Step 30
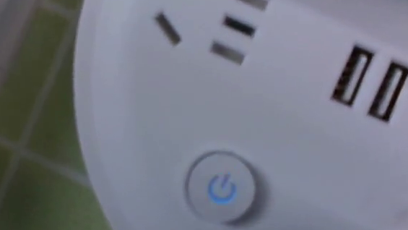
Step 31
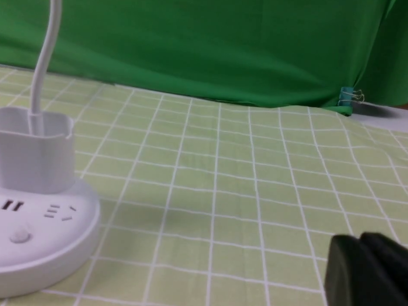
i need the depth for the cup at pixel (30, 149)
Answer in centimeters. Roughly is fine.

32

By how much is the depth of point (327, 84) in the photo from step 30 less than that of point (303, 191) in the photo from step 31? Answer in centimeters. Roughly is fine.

31

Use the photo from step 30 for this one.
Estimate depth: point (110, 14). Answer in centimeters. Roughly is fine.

14

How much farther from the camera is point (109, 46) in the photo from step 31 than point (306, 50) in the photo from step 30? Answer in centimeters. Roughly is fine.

48

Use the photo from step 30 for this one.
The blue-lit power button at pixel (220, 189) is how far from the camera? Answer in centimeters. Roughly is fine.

14

